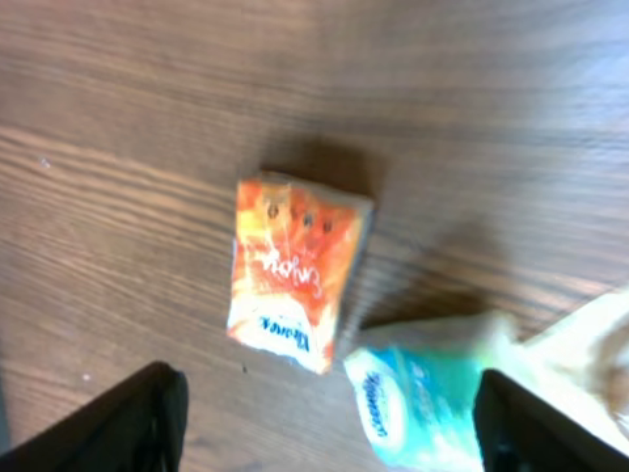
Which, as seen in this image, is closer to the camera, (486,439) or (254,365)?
(486,439)

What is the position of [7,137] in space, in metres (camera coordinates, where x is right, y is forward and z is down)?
(-0.166, 0.234, -0.054)

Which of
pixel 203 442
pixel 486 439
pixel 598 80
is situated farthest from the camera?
pixel 203 442

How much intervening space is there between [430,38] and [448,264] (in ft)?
0.290

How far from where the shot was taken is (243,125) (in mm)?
188

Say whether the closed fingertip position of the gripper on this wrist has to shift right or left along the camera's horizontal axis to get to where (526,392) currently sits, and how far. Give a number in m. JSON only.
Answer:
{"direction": "right", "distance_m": 0.038}

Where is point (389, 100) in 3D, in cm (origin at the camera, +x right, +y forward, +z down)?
(2.9, 16.5, -5.3)

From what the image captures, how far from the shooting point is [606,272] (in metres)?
0.159

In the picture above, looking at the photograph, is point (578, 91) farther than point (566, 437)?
Yes

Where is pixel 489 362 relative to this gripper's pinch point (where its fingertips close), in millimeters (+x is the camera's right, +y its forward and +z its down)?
(64, 62, 13)

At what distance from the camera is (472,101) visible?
0.156 m

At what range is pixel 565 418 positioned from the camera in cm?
6.8

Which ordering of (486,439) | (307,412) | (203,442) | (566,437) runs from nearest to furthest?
(566,437), (486,439), (307,412), (203,442)

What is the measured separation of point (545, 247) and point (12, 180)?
0.275 metres

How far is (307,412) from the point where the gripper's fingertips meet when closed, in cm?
14.7

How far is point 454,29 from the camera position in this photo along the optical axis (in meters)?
0.150

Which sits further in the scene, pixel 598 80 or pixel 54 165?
pixel 54 165

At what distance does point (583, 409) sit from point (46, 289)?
0.949 ft

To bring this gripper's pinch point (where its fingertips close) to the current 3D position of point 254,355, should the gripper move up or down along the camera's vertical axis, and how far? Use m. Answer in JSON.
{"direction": "down", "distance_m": 0.030}

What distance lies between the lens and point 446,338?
170 millimetres

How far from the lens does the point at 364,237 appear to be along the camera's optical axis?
186 millimetres

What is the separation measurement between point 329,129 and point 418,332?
0.094m

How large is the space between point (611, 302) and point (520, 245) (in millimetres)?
41

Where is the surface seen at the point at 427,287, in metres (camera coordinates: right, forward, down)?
(0.049, 0.184, 0.023)

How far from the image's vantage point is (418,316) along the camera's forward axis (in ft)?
0.623

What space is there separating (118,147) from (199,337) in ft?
0.353

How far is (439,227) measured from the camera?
174 mm
